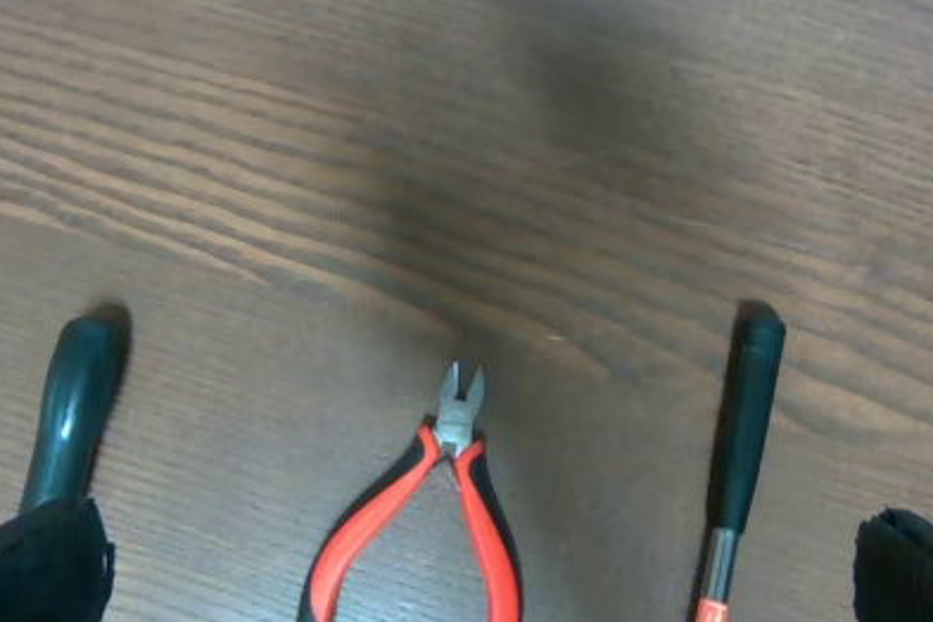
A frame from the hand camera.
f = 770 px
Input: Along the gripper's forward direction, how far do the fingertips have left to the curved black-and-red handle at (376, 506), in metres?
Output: ~0.135 m
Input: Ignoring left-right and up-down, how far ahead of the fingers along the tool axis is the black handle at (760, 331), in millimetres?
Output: ~184 mm
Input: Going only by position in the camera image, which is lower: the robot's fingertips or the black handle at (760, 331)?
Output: The robot's fingertips
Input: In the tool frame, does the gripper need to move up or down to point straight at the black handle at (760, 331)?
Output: Down
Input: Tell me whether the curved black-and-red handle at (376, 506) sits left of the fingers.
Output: Yes
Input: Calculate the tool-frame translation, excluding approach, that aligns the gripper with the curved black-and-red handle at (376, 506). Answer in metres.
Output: Left 0.038 m, down 0.119 m
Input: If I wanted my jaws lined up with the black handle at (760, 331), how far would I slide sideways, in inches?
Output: Right 4.1 in
